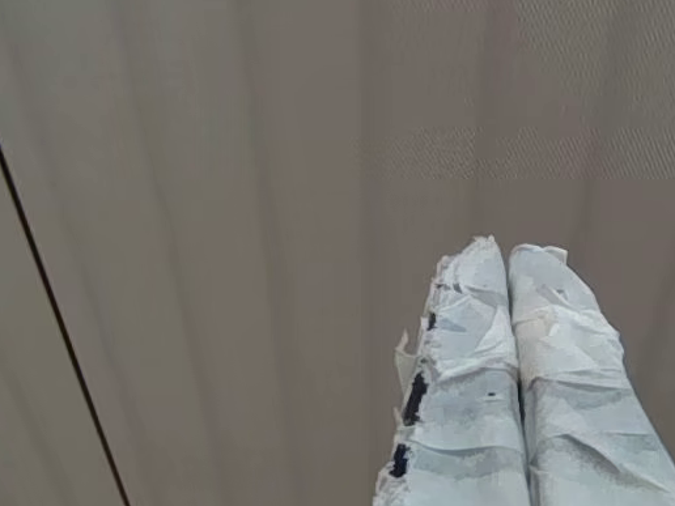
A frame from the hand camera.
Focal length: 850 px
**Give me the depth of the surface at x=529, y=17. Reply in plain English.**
About 12.1 inches.

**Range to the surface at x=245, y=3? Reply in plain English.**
Depth: 12.6 inches.

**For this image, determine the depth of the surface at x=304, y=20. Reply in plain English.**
It's about 12.6 inches away.

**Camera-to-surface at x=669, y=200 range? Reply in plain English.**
It's about 13.6 inches away.

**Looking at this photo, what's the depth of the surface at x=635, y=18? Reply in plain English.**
About 11.9 inches.

